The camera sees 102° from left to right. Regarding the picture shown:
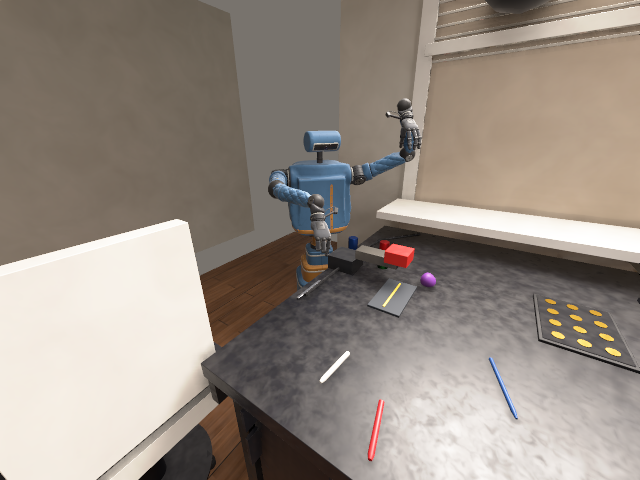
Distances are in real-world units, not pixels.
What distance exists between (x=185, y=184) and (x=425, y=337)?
3.142 meters

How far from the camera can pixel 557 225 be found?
150.2 cm

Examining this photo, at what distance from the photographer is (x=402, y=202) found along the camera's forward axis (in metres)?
2.022

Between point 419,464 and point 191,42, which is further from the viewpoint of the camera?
point 191,42

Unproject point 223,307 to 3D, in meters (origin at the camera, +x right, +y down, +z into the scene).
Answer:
(-0.875, 0.612, 2.370)

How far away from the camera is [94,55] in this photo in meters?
2.261

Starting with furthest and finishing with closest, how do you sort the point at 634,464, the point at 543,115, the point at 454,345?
the point at 543,115 → the point at 454,345 → the point at 634,464

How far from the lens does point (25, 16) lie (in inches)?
75.43

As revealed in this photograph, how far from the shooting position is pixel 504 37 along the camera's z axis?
1510 millimetres

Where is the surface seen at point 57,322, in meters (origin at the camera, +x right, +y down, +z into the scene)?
(-0.572, 0.180, 0.570)

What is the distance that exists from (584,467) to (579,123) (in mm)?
1701

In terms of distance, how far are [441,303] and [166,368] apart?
107.0 centimetres

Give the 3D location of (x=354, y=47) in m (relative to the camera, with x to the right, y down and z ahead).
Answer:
(0.271, -1.513, 2.055)

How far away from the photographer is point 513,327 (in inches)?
39.48

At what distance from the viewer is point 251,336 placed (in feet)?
3.194

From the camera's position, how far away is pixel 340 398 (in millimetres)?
744

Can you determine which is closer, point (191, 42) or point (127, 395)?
point (127, 395)

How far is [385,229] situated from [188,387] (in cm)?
158.7

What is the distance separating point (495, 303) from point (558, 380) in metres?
0.386

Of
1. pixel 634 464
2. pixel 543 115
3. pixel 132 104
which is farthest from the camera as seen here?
pixel 132 104

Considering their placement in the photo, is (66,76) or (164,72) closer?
(66,76)

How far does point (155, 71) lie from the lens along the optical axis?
265.6 centimetres

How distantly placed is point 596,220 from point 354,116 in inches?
70.05
